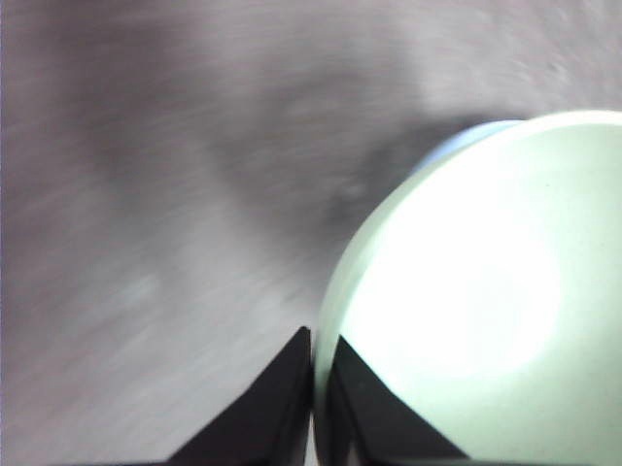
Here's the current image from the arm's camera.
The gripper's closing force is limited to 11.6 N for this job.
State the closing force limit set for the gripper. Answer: 11.6 N
Give the depth of the spot at column 314, row 107 relative to the camera. Answer: About 25.8 cm.
Can you tell if the point @ column 486, row 311 is closer to the camera than the spot at column 465, row 21? Write 1 for yes and 0 for no. Answer: 1
Along the viewing direction, how far away is the spot at column 542, row 362? Answer: Around 17.3 cm.
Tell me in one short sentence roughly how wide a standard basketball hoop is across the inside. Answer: A standard basketball hoop is about 46 cm (18 inches) across the inside.
From where the camera stands, is the spot at column 500, row 269 or the spot at column 322, row 317 closer? Answer: Pretty sure it's the spot at column 322, row 317.
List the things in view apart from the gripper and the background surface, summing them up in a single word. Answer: Dishware
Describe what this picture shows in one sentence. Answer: A black gripper is at the rim of a pale green round dish, with a blue curved edge showing behind it over a blurry brownish-grey surface.
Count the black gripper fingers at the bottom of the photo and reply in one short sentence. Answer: There are two black gripper fingers.
